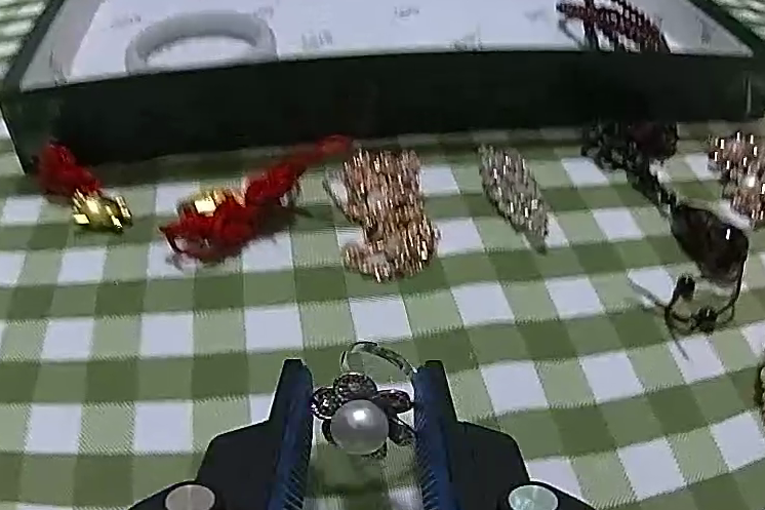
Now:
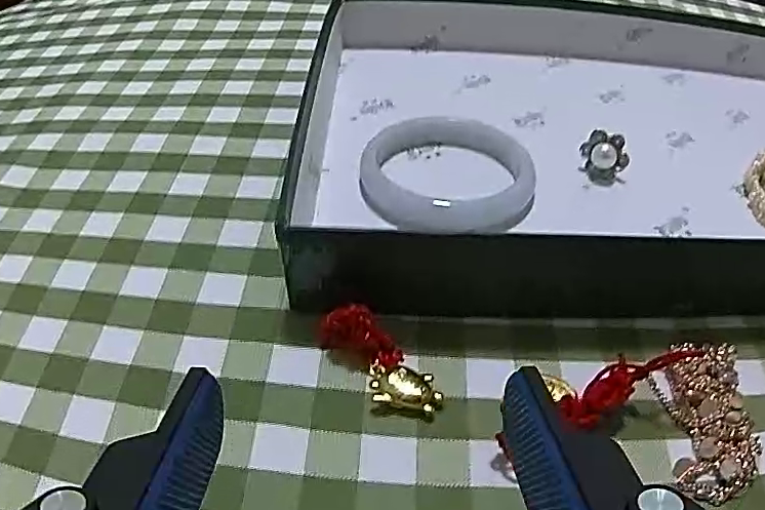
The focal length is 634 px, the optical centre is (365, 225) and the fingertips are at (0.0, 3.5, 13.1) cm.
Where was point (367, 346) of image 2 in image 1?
[70, 181]
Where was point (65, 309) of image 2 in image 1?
out of view
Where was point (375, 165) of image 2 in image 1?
[135, 63]
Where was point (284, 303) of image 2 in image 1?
[19, 169]
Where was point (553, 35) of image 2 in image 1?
out of view
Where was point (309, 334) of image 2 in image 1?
[35, 187]
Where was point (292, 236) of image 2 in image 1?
[11, 104]
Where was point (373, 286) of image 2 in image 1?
[87, 142]
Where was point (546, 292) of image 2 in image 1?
[237, 124]
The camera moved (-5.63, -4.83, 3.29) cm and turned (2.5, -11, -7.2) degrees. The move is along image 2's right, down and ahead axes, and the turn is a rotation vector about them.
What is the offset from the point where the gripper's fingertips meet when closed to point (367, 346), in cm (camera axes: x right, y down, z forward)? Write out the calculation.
In image 1: (70, 181)
Lens distortion: large, but it mostly cancels out here
Corrected for the turn = (70, 181) rotated by (-2.5, 11, 7.2) degrees = (213, 184)
Disparity in y = 184 − 346 = -162 px
Pixels from centre = 184 − 225 = -41 px
Depth = (focal length × move down − pixels from centre × move ahead) ÷ disparity = (634 × (-4.83) − (-41) × 3.29) ÷ (-162) = (-3062.22 − (-134.89)) ÷ (-162) = -2927.33 ÷ (-162) = 18.1 cm
Right of the camera = (x − centre x) × depth ÷ focal length = (367 − 365) × 18.1 ÷ 634 = 0.1 cm
Down from the camera = (y − centre y) × depth ÷ focal length = (346 − 225) × 18.1 ÷ 634 = 3.5 cm
Offset = (right, down, depth) − fingertips = (0.1, 3.5, 18.1) − (0.0, 3.5, 13.1) = (0.1, 0.0, 5.0) cm
Is that point where the fingertips would close? no
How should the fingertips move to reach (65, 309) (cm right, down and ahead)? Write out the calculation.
In image 1: out of view, so can't triangulate
Estimated depth ≈ 19.1 cm
Right of the camera ≈ -9.9 cm
Down from the camera ≈ 2.8 cm
Offset = (right, down, depth) − fingertips = (-9.9, 2.8, 19.1) − (0.0, 3.5, 13.1) = (-9.9, -0.7, 6.0) cm
Is that point where the fingertips would close? no
